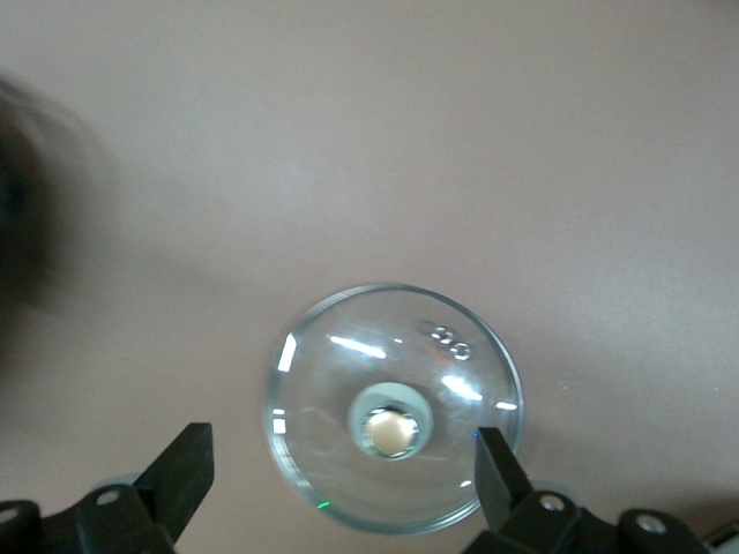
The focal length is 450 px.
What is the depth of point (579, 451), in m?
0.412
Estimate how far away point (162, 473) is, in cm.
11.6
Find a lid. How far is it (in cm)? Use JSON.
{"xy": [346, 357], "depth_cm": 42.5}
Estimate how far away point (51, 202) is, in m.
0.441
